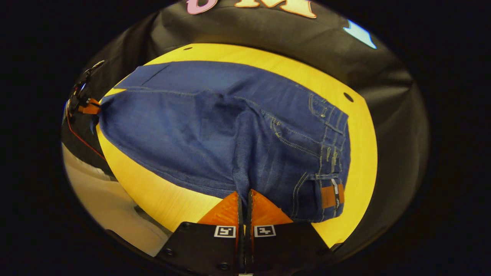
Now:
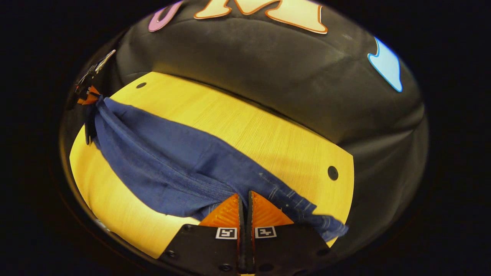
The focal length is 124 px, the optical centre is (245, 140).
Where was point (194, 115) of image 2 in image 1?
[238, 57]
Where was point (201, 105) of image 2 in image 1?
[241, 53]
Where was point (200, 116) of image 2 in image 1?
[243, 57]
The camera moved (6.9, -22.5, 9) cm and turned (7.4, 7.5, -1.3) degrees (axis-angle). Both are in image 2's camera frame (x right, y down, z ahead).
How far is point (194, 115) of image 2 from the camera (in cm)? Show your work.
In image 1: (238, 57)
Lens distortion: too large to triangulate
Depth by eye ≈ 30.7 cm
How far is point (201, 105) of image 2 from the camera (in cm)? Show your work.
In image 1: (241, 53)
Lens distortion: too large to triangulate
Depth by eye ≈ 33.3 cm
